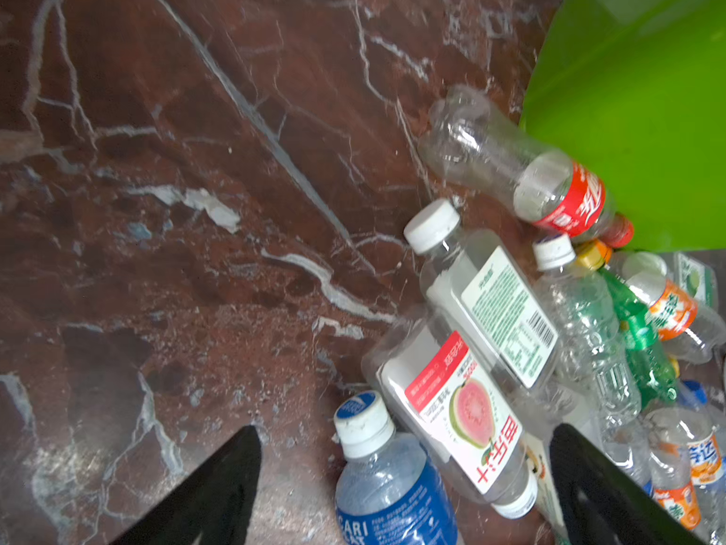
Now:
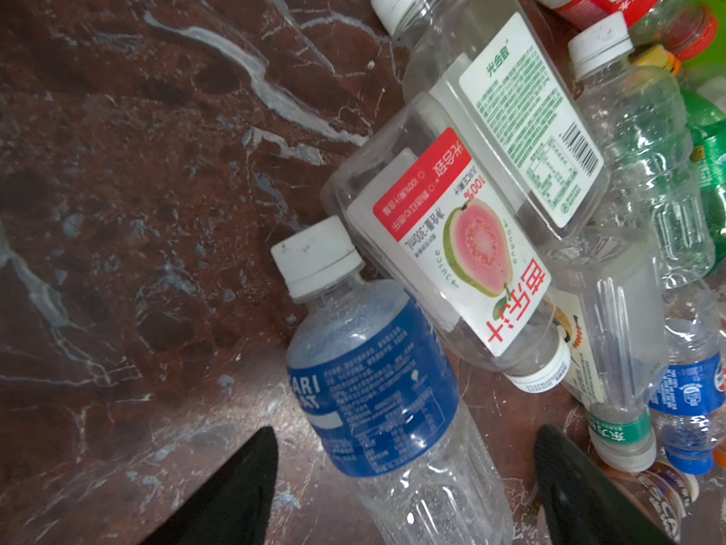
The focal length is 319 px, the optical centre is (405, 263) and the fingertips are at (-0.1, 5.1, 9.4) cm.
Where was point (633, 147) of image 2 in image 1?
[577, 327]
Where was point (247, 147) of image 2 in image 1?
[314, 331]
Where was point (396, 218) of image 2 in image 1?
[418, 397]
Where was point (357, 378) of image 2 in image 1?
[394, 526]
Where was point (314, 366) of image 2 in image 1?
[363, 514]
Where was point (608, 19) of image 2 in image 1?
[558, 239]
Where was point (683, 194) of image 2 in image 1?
[613, 362]
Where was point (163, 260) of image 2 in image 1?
[250, 419]
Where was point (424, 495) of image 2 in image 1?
out of view
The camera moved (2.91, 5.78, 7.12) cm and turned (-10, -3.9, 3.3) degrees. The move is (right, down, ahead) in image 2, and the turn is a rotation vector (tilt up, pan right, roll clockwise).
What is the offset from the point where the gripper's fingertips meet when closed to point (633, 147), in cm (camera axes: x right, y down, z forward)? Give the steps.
In image 1: (577, 327)
Lens distortion: small, but non-square pixels can throw off triangulation
Depth ≈ 18.3 cm
Right of the camera ≈ 13.1 cm
Down from the camera ≈ -6.2 cm
From the fingertips = (right, down, depth) − fingertips = (13.1, -6.2, 18.3) − (-0.1, 5.1, 9.4) = (13.2, -11.3, 8.9) cm
Would closing now pinch that exact spot? no
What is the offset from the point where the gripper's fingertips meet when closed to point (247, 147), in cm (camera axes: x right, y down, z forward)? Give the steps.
In image 1: (314, 331)
Lens distortion: small, but non-square pixels can throw off triangulation
Depth ≈ 14.8 cm
Right of the camera ≈ -7.4 cm
Down from the camera ≈ -5.0 cm
From the fingertips = (right, down, depth) − fingertips = (-7.4, -5.0, 14.8) − (-0.1, 5.1, 9.4) = (-7.3, -10.1, 5.4) cm
Would closing now pinch that exact spot? no
